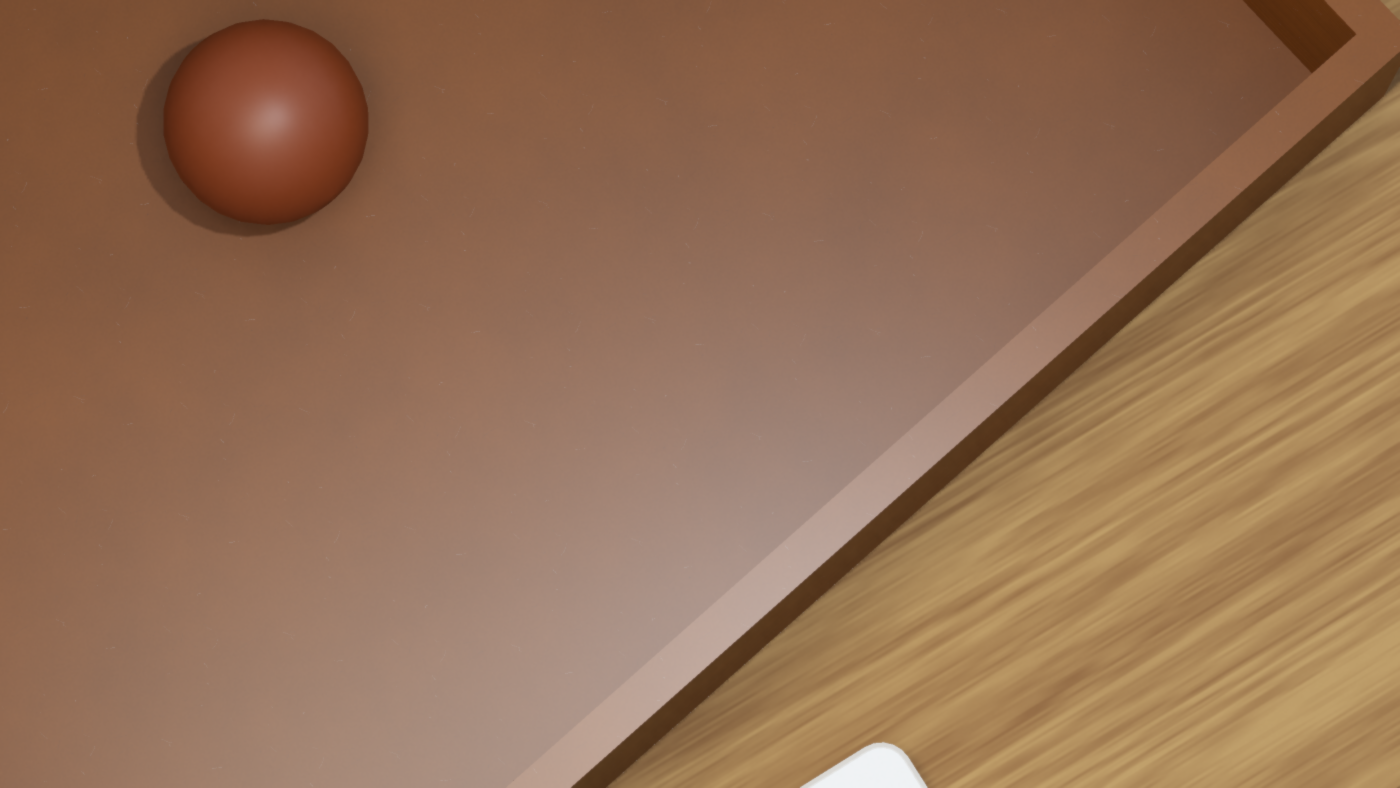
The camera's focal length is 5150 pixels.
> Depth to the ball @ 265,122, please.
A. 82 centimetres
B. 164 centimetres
B
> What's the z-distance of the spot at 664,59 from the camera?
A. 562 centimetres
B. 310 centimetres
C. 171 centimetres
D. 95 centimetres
C
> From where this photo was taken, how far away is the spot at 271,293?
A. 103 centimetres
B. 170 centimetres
B
